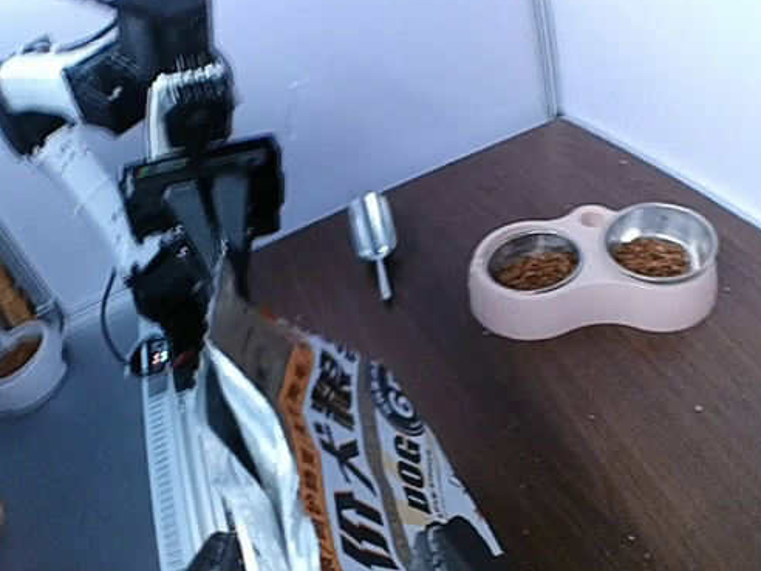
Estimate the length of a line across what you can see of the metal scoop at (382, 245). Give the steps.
True size ≈ 5.6 cm
Endpoints: (356, 251), (397, 242)
Apparent size = √((397 − 356)² + (251 − 242)²) = 42 px
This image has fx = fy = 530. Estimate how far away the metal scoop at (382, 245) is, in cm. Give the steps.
Distance = focal length × true size ÷ apparent size = 530 × 5.6 ÷ 42 = 70.7 cm
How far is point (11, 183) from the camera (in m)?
0.72
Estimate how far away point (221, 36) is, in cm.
71.1
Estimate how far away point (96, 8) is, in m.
0.63
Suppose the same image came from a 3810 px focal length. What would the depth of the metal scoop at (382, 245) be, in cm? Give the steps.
Distance = focal length × true size ÷ apparent size = 3810 × 5.6 ÷ 42 = 508.0 cm
